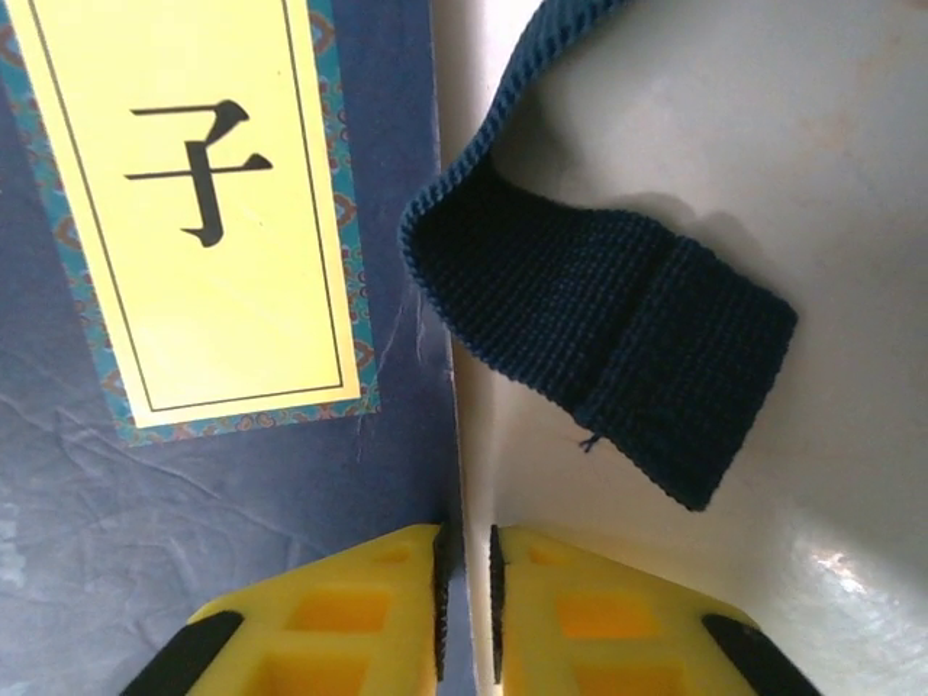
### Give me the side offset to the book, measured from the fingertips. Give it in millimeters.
left 34 mm

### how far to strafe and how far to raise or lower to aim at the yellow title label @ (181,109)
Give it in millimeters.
left 34 mm, up 68 mm

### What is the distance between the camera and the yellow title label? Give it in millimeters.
66 mm

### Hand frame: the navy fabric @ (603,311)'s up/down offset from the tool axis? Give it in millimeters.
up 48 mm

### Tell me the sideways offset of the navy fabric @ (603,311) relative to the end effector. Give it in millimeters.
right 14 mm

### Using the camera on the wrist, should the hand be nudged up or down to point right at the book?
up

